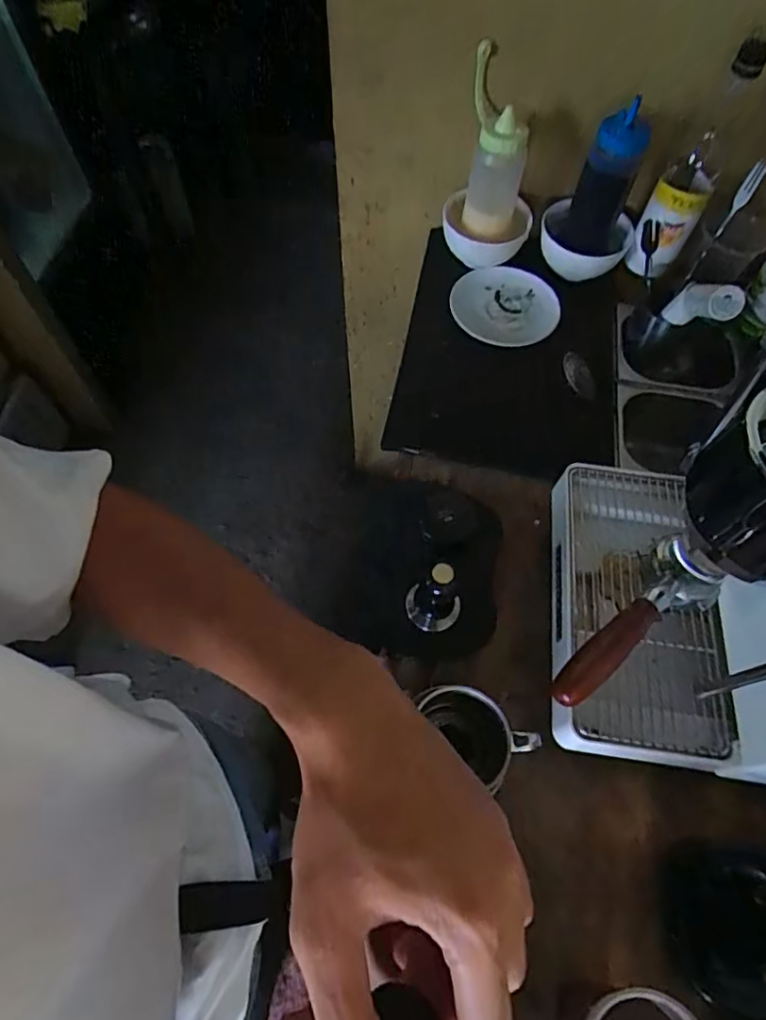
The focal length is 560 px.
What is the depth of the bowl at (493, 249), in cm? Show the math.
Edges: (441, 225), (532, 225)
Actual size ≈ 14.0 cm
Apparent size = 532 - 441 = 91 px
Distance = focal length · actual size / apparent size = 560 · 14.0 / 91 = 86.2 cm
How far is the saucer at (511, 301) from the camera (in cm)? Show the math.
Edges: (448, 305), (560, 305)
Actual size ≈ 16.4 cm
Apparent size = 560 - 448 = 112 px
Distance = focal length · actual size / apparent size = 560 · 16.4 / 112 = 82.0 cm
